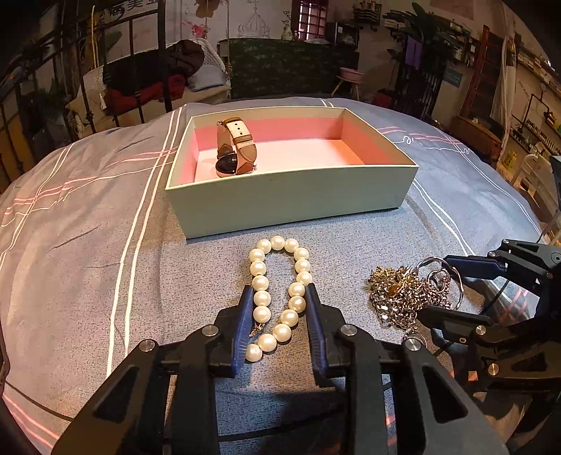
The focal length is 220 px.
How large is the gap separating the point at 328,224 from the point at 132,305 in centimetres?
16.1

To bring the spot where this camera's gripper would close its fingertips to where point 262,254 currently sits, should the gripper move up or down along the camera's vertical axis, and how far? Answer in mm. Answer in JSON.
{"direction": "up", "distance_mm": 23}

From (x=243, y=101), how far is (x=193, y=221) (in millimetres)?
391

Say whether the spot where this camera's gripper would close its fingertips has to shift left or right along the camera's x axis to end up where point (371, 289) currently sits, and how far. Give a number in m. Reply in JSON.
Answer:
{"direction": "right", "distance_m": 0.061}

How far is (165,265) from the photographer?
0.458ft

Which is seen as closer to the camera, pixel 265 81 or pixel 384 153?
pixel 384 153

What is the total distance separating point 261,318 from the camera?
0.355ft

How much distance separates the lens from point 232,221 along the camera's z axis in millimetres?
153

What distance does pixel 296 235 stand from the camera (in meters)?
0.16

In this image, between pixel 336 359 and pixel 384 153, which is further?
pixel 384 153

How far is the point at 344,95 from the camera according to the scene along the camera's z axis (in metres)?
2.42

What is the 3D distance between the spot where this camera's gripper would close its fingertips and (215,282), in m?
0.04

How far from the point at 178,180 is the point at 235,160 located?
0.266ft

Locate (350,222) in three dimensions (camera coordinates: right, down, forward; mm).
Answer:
(58, -12, 174)

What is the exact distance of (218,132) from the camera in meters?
0.20

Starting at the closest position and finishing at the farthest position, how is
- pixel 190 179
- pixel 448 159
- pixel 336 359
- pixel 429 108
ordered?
pixel 336 359 < pixel 190 179 < pixel 448 159 < pixel 429 108

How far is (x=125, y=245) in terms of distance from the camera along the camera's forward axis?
0.502ft

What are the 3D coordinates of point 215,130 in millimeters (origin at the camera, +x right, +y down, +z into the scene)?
(-79, -129, 233)

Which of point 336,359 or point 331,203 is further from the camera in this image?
point 331,203

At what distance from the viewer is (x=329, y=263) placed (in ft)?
0.47

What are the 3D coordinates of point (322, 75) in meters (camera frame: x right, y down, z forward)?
(0.543, -2.099, 2.201)

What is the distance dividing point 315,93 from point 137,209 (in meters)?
2.89

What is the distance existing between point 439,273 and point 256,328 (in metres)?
0.15

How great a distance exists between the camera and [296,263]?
0.450 ft

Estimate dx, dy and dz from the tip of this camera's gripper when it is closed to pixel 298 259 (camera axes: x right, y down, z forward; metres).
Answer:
(0.012, -0.019, 0.010)

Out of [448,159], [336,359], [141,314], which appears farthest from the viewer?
[448,159]

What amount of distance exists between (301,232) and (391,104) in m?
2.08
